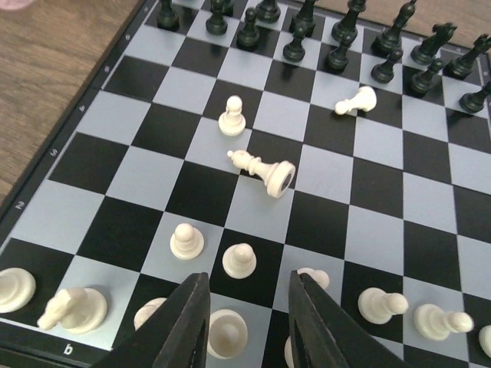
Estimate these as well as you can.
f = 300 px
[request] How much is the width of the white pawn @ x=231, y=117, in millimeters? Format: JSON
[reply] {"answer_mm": 13}
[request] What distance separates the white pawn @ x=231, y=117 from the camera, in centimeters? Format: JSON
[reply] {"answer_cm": 16.7}
